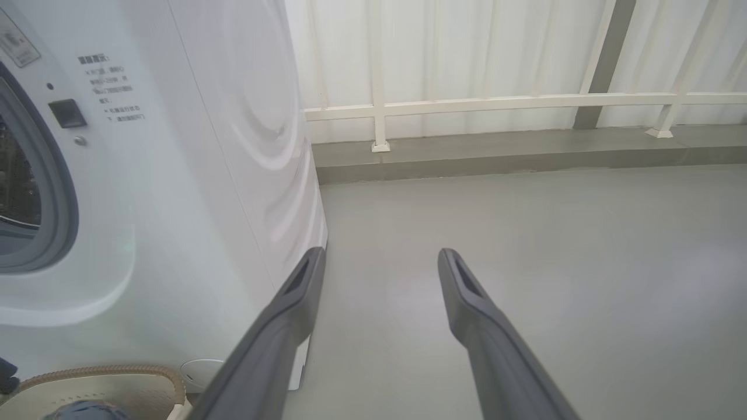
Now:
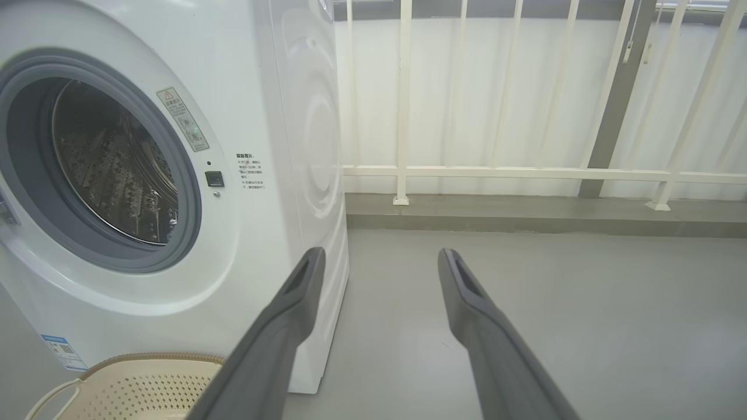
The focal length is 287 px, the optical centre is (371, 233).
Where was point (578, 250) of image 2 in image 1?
[579, 188]
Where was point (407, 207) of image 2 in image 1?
[388, 153]
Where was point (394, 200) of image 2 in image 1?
[373, 147]
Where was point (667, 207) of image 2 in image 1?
[670, 134]
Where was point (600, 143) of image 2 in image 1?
[601, 63]
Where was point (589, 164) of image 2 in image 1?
[590, 89]
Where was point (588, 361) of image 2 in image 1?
[608, 314]
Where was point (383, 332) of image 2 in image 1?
[373, 302]
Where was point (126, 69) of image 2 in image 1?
out of view
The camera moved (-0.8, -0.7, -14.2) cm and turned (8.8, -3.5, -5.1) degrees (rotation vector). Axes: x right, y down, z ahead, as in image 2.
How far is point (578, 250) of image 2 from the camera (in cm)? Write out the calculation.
Same point in image 1: (579, 188)
Lens distortion: small
With the camera's turn undone = (579, 188) rotated by (-8.8, 3.5, 5.1) degrees = (607, 251)
Parallax in x = 607 - 578 = 29 px
Pixels from centre = 607 - 371 = 236 px
Depth = (focal length * move right - pixels from centre * move ahead) / parallax = (287 * (-0.8) - 236 * (-14.2)) / 29 = (-229.6 - (-3351.2)) / 29 = 3121.6 / 29 = 107.6 cm
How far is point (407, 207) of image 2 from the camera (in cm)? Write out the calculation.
Same point in image 1: (388, 153)
Lens distortion: small
With the camera's turn undone = (388, 153) rotated by (-8.8, 3.5, 5.1) degrees = (410, 201)
Parallax in y = 201 - 207 = -6 px, too small to triangulate
Depth by eye ≈ 129.5 cm
